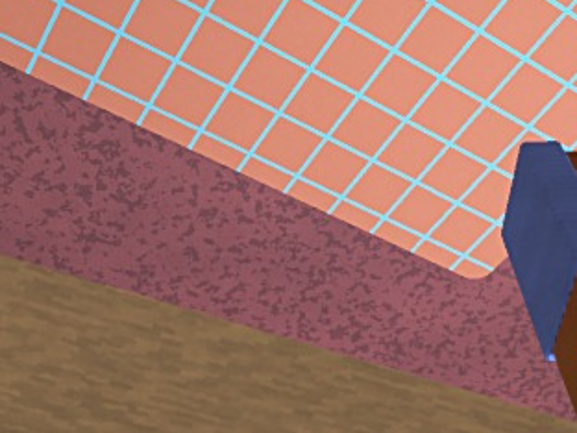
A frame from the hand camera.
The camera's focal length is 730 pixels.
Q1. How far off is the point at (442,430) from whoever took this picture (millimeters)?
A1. Around 1974mm.

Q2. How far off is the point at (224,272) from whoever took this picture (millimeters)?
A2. Around 354mm.

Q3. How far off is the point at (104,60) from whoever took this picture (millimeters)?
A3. Around 276mm.

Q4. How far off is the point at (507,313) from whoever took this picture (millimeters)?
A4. Around 381mm.

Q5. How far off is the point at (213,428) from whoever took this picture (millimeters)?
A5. Around 1926mm.

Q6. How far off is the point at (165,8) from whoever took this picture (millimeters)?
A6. Around 263mm.

